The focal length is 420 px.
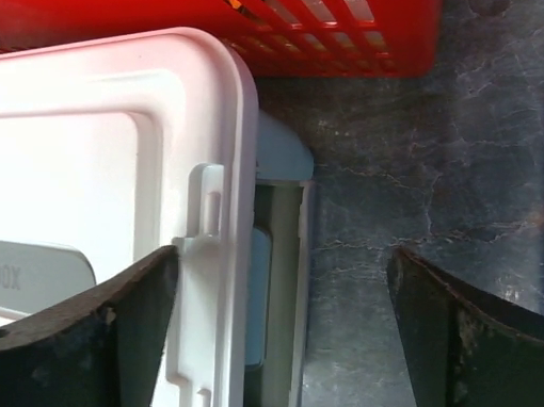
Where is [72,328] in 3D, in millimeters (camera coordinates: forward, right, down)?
(82, -39, 24)

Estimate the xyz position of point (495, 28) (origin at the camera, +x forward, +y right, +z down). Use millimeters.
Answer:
(245, 134, -106)

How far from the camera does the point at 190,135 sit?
0.498 feet

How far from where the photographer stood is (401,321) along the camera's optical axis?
0.136 metres

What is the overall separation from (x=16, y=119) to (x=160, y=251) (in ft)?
0.363

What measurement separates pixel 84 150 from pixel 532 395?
171 millimetres

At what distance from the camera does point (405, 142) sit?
0.268m

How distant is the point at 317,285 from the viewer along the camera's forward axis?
0.294 meters

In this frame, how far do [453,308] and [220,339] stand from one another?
0.083 m

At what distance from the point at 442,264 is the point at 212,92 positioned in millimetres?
185

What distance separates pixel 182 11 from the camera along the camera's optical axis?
6.70 inches

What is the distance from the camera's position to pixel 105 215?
16.9 cm

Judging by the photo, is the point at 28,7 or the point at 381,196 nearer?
the point at 28,7

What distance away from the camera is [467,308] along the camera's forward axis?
89 mm

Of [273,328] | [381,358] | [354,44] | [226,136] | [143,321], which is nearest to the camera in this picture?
[143,321]

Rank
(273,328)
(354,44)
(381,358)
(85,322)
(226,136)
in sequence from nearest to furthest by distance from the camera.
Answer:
(85,322), (226,136), (273,328), (354,44), (381,358)

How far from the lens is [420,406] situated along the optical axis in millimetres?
119

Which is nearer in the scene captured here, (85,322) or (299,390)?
(85,322)

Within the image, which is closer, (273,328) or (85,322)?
(85,322)

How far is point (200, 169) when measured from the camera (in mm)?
150

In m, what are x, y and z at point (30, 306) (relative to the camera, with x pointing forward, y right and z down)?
(0.188, -0.108, 0.046)

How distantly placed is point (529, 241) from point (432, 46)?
0.126 metres
